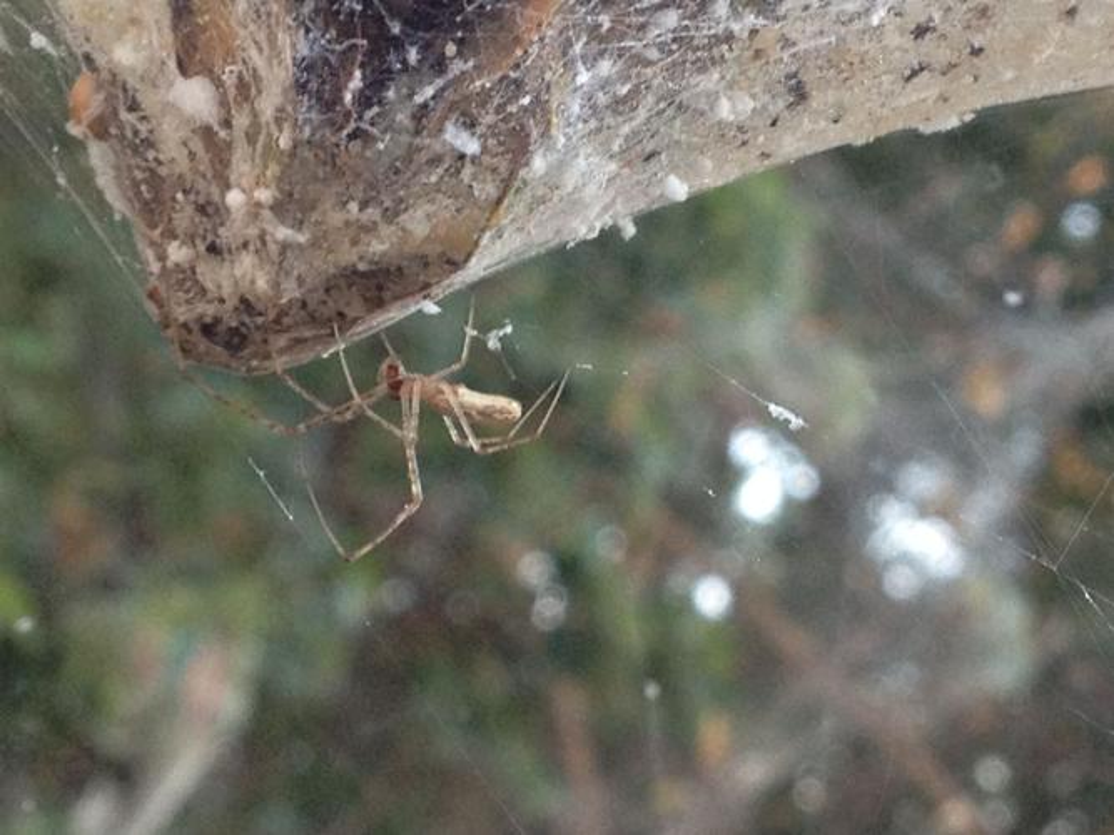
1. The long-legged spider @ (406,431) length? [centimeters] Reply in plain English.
The longest visible dimension of the long-legged spider @ (406,431) is 1.6 centimeters.
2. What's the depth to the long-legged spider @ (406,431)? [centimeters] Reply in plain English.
The depth of the long-legged spider @ (406,431) is 8.6 centimeters.
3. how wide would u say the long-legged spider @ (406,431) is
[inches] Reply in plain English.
To fit around the long-legged spider @ (406,431), the fingers should spread 0.3 inches.
